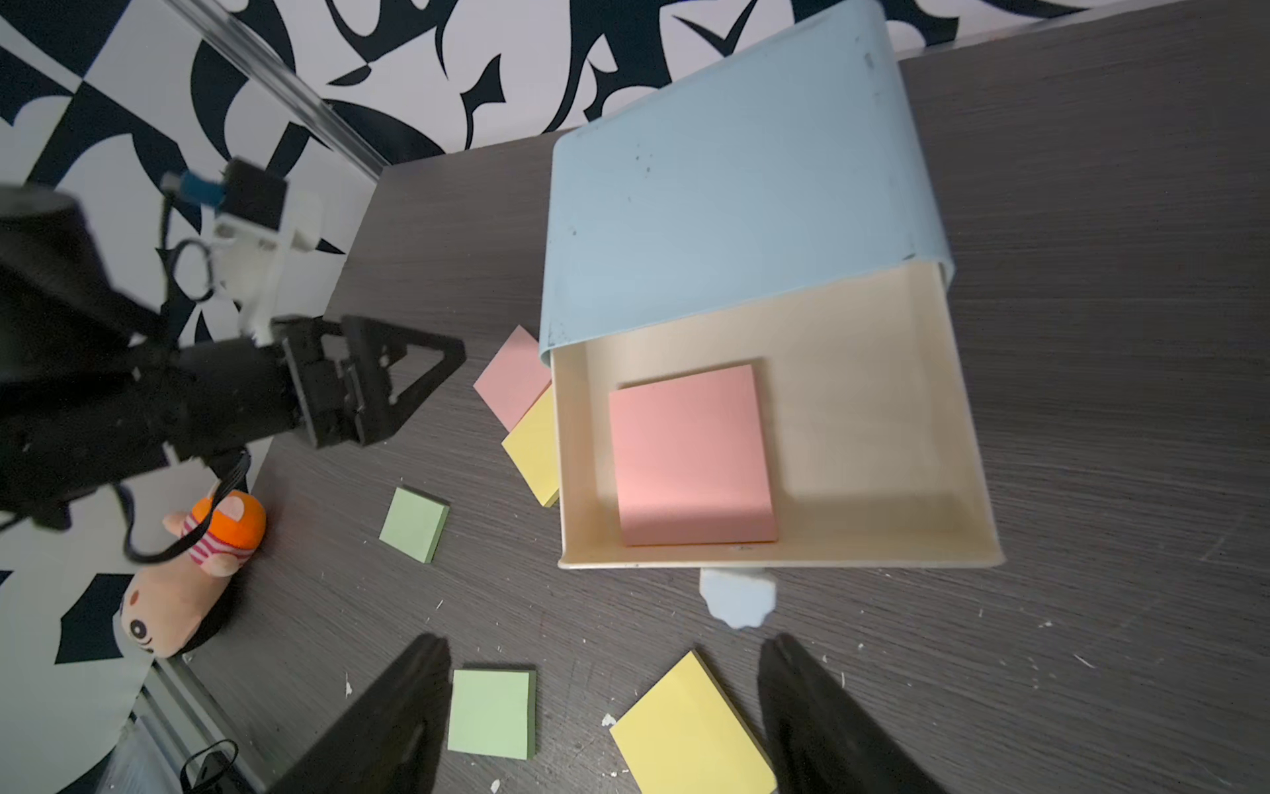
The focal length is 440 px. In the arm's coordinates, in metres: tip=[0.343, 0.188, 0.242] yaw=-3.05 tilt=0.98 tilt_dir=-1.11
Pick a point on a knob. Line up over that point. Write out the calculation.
Knob: at (738, 599)
Spot straight below the gripper: (787, 627)
Gap right in the image ≈ 0.003 m
Gap up in the image ≈ 0.012 m
Image right, in the arm's axes = (cos(yaw), sin(yaw)) = (cos(-3.05), sin(-3.05)) = (-0.996, -0.091)
Image up, in the arm's axes = (-sin(yaw), cos(yaw)) = (0.091, -0.996)
Move = gap right * image right + gap up * image up = 0.003 * (-0.996, -0.091) + 0.012 * (0.091, -0.996) = (-0.002, -0.012) m
New position = tip + move = (0.343, 0.188) + (-0.002, -0.012) = (0.341, 0.176) m
Length of the move = sqrt((-0.002)^2 + (-0.012)^2) = 0.012 m
Lined up before moving (within 0.02 m)? 0.012 < 0.02, so yes
